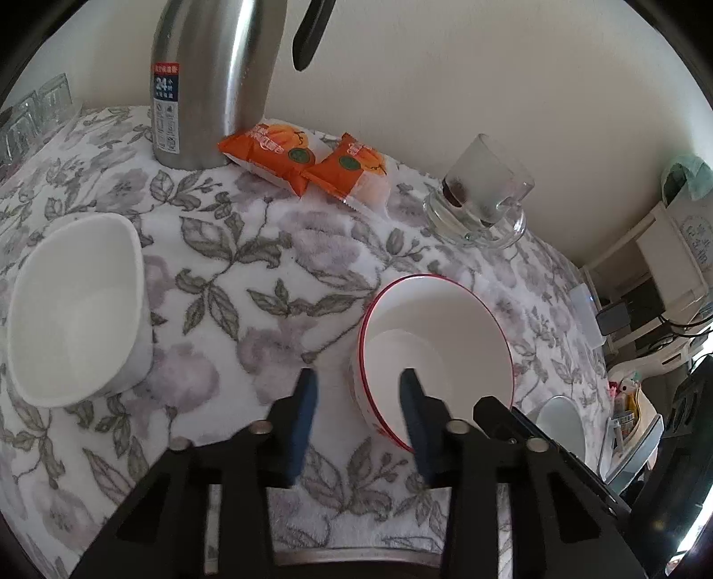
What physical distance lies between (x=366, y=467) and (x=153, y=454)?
14.1 cm

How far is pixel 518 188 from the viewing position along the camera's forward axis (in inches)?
8.40

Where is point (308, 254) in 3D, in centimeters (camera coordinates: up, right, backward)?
(4.2, -3.8, -21.5)

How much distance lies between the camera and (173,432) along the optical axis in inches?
5.03

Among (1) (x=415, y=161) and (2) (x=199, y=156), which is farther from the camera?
(1) (x=415, y=161)

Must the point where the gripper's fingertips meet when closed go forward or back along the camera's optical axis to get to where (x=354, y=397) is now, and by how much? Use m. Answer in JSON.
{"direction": "forward", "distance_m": 0.050}

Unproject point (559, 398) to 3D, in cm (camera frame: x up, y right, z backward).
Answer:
(-8.3, 18.2, -18.4)

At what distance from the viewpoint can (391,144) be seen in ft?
1.136

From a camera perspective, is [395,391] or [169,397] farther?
[395,391]

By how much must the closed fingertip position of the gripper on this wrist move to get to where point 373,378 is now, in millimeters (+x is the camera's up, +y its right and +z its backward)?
(-17, 13, -61)

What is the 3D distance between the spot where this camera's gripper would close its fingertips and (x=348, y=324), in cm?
7.6

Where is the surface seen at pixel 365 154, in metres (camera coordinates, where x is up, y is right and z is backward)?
(0.151, 0.010, -0.242)

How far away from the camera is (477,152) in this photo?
216 mm

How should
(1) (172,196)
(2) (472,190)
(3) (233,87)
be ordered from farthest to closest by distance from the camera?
(2) (472,190) → (1) (172,196) → (3) (233,87)

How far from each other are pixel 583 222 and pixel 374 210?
482 millimetres

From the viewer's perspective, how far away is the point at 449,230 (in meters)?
0.288

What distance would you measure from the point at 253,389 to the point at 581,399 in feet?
1.364

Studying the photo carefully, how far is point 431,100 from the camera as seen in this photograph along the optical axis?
28.0 centimetres

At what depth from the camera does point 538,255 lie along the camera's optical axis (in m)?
0.383

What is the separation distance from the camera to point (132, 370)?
0.105 metres

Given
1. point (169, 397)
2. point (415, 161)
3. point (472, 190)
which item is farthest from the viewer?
point (415, 161)

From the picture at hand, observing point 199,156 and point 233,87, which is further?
point 199,156

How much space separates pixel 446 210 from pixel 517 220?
83 millimetres

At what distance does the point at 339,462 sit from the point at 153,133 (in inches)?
13.31

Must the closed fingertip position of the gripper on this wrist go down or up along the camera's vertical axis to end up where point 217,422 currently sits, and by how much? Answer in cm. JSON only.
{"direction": "down", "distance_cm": 3.7}

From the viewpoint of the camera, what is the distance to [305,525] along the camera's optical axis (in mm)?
130

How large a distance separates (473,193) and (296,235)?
0.594 ft
